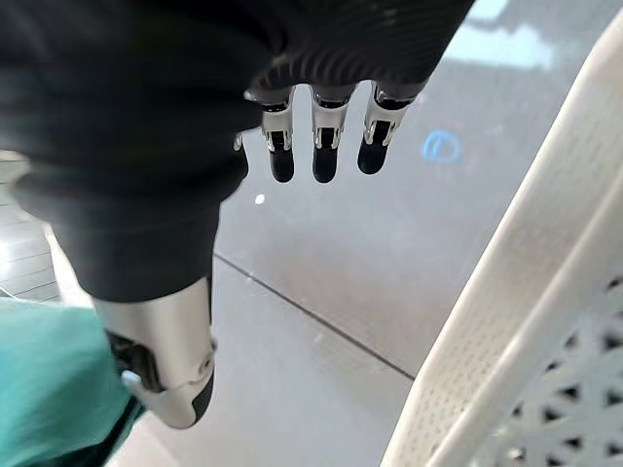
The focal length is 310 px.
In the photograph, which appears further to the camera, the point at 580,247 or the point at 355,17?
the point at 580,247

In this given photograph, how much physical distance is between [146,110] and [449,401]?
7.52 inches

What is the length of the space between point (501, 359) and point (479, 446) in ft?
0.158

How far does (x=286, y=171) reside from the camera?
18.1 centimetres

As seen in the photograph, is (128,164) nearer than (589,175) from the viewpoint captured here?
Yes

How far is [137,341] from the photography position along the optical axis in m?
0.075

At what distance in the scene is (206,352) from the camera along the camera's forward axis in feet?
0.296

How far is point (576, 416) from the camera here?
0.414ft

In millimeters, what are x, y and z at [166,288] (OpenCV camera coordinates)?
(-30, 10, 72)

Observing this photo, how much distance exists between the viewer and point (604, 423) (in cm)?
12.0

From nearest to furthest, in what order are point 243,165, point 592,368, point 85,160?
point 85,160
point 243,165
point 592,368

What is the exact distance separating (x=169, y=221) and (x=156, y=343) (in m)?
0.033

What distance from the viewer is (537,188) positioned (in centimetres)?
14.4

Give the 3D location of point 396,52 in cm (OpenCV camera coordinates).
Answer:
(2.6, -4.9, 7.8)

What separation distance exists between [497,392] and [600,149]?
128 millimetres

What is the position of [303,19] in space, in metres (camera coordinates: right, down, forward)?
(0.002, -0.047, 0.064)

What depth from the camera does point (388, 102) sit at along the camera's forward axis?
137mm

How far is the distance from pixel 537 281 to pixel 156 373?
156mm

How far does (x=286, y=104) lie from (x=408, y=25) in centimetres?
7.3

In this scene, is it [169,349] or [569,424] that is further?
[569,424]

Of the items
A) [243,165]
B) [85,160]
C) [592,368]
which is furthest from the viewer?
[592,368]

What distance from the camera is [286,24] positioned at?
0.207 ft

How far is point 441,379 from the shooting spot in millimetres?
167
